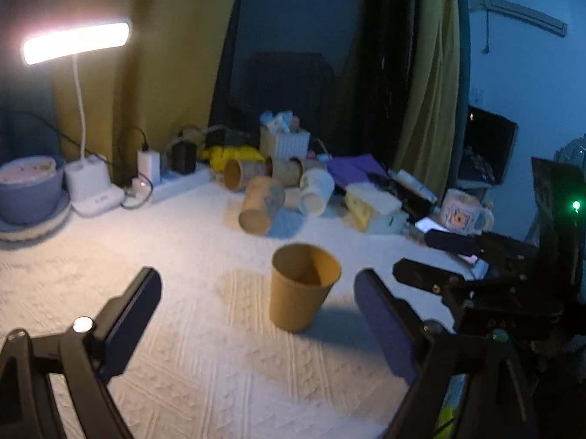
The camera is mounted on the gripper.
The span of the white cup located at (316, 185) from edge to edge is 6 cm.
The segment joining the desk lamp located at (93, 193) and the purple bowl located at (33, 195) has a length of 14 cm.
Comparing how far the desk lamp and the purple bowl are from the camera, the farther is the desk lamp.
